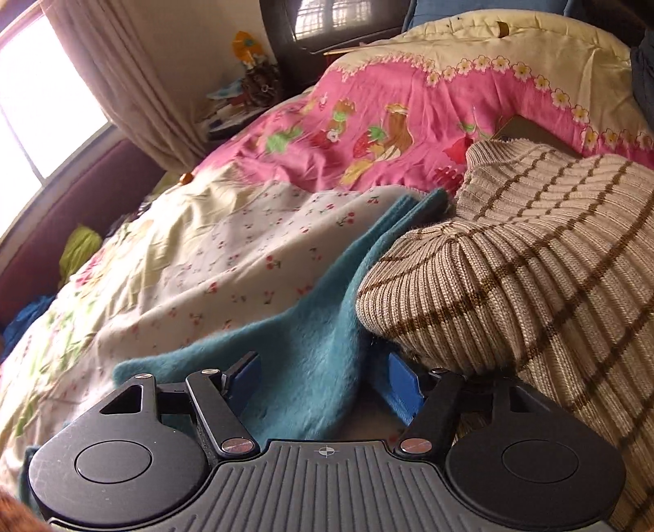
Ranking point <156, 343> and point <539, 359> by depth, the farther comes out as point <156, 343>.
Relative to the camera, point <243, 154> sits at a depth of 0.629 m.
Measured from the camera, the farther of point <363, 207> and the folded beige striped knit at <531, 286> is point <363, 207>.
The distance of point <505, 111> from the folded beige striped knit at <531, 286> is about 0.259 m.
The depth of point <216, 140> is 1.285 m.
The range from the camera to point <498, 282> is 0.096 m.
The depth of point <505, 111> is 0.241 m.
